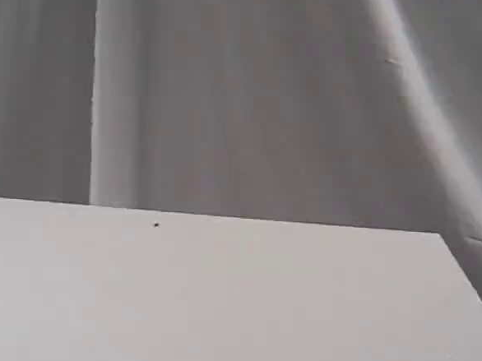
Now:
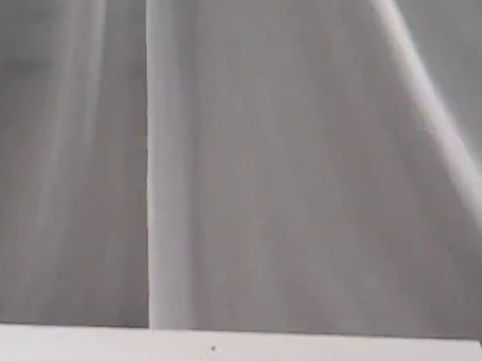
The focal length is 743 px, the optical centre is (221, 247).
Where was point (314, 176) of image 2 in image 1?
[272, 104]
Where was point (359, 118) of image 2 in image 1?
[322, 45]
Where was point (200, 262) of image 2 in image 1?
[147, 190]
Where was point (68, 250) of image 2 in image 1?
[6, 168]
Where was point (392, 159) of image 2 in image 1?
[353, 91]
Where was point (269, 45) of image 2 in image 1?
out of view
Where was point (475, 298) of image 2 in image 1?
hidden
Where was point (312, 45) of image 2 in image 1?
out of view
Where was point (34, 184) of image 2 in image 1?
out of view
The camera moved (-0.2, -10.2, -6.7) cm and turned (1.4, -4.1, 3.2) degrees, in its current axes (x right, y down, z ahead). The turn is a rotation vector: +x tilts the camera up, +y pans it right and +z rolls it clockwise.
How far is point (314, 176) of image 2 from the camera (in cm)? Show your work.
In image 1: (272, 104)
Lens distortion: small
With the camera's turn undone = (272, 104) rotated by (-1.4, 4.1, -3.2) degrees = (318, 118)
Disparity in y = 118 - 176 = -58 px
Pixels from centre = 118 - 247 = -129 px
Depth = (focal length · move down - pixels from centre · move ahead) / disparity = (743 · (-10.2) - (-129) · (-6.7)) / (-58) = (-7578.6 - 864.3) / (-58) = -8442.9 / (-58) = 145.6 cm
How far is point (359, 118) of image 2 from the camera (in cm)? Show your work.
In image 1: (322, 45)
Lens distortion: small
With the camera's turn undone = (322, 45) rotated by (-1.4, 4.1, -3.2) degrees = (365, 55)
Disparity in y = 55 - 118 = -63 px
Pixels from centre = 55 - 247 = -192 px
Depth = (focal length · move down - pixels from centre · move ahead) / disparity = (743 · (-10.2) - (-192) · (-6.7)) / (-63) = (-7578.6 - 1286.4) / (-63) = -8865 / (-63) = 140.7 cm
